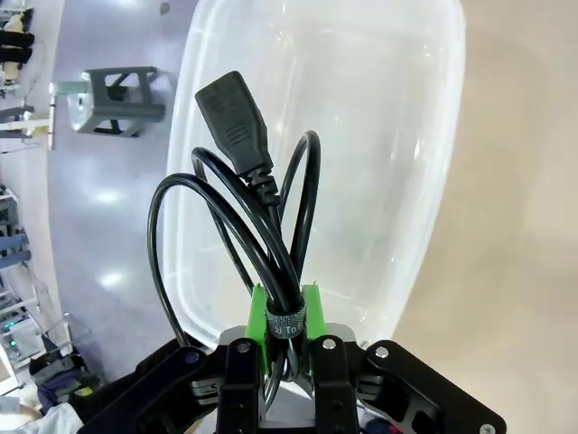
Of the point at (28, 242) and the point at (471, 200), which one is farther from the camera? point at (28, 242)
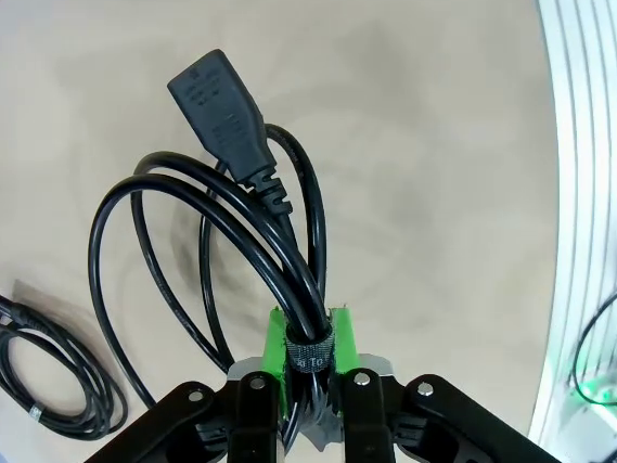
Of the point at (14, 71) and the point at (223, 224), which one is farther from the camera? point at (14, 71)
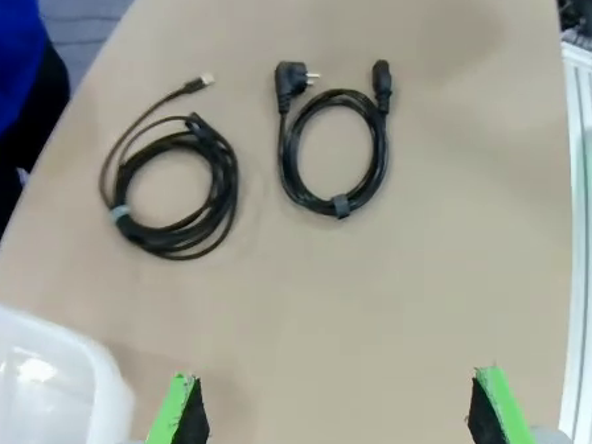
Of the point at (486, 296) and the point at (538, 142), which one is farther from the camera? point at (538, 142)
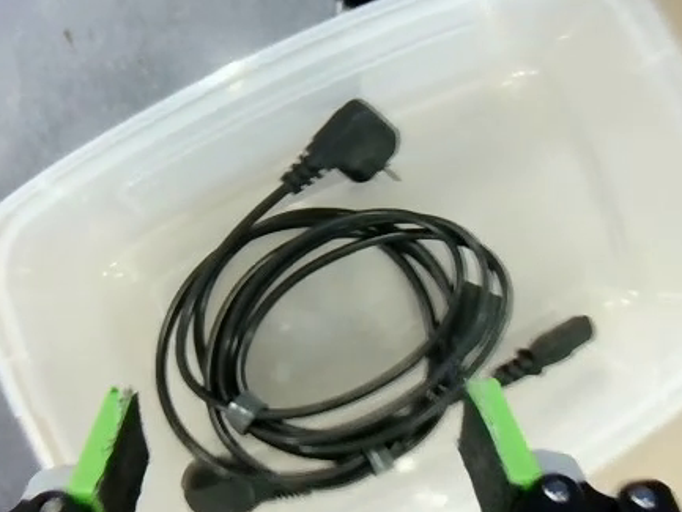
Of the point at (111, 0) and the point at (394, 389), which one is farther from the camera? point at (111, 0)
